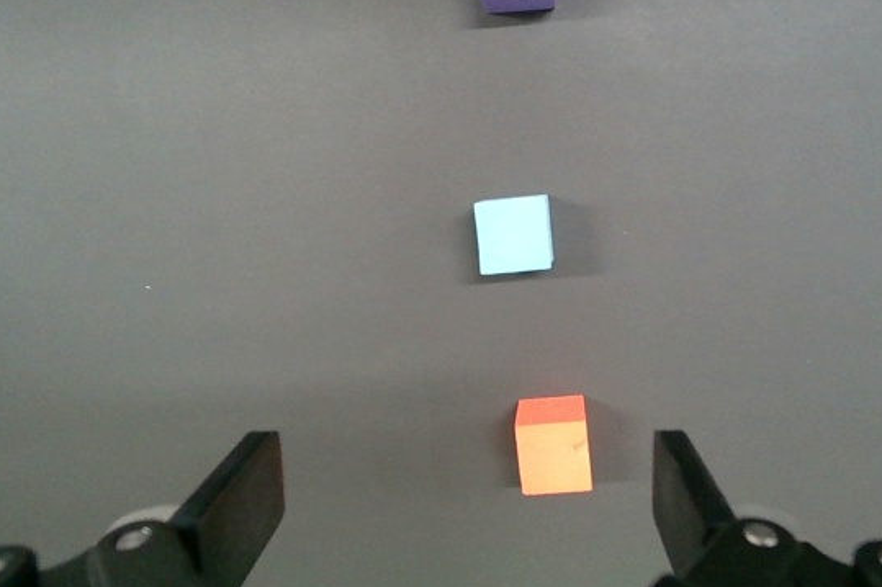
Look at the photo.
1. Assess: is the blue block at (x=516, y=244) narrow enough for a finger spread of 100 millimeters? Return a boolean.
true
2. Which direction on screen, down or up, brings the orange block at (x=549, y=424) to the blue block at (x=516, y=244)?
up
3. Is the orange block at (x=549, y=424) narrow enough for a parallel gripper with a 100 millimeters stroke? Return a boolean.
true
